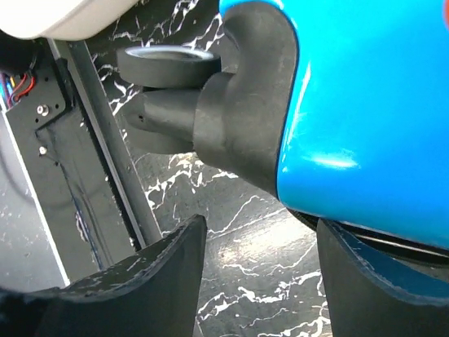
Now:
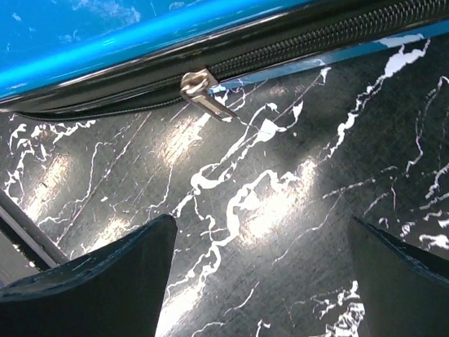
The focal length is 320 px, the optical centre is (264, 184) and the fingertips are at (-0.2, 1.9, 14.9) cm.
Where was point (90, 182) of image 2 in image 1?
[231, 223]
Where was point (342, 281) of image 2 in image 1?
out of view
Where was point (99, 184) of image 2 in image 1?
[238, 227]
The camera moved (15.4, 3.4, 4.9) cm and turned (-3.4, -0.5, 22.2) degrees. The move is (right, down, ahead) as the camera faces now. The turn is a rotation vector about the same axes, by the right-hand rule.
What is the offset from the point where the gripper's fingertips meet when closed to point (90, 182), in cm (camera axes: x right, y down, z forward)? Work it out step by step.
In image 1: (231, 223)
Lens distortion: small
Corrected for the turn = (231, 223) rotated by (3.4, 0.5, -22.2) degrees = (247, 213)
Disparity in x = 247 − 90 = 157 px
Pixels from centre = 247 − 264 = -17 px
Depth = (focal length × move right − pixels from centre × move ahead) ÷ disparity = (320 × 15.4 − (-17) × 4.9) ÷ 157 = (4928 − (-83.3)) ÷ 157 = 5011.3 ÷ 157 = 31.9 cm
Right of the camera = (x − centre x) × depth ÷ focal length = (90 − 264) × 31.9 ÷ 320 = -17.3 cm
Down from the camera = (y − centre y) × depth ÷ focal length = (182 − 184) × 31.9 ÷ 320 = -0.2 cm
From the fingertips = (right, down, depth) − fingertips = (-17.3, -0.2, 31.9) − (-0.2, 1.9, 14.9) = (-17.1, -2.1, 17.0) cm
Between the fingers? no
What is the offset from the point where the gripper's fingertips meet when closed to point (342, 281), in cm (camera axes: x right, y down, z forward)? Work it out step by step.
In image 1: out of view, so can't triangulate
Depth by eye ≈ 27.0 cm
Right of the camera = (x − centre x) × depth ÷ focal length = (342 − 264) × 27.0 ÷ 320 = 6.6 cm
Down from the camera = (y − centre y) × depth ÷ focal length = (281 − 184) × 27.0 ÷ 320 = 8.2 cm
From the fingertips = (right, down, depth) − fingertips = (6.6, 8.2, 27.0) − (-0.2, 1.9, 14.9) = (6.8, 6.3, 12.1) cm
Between the fingers? no
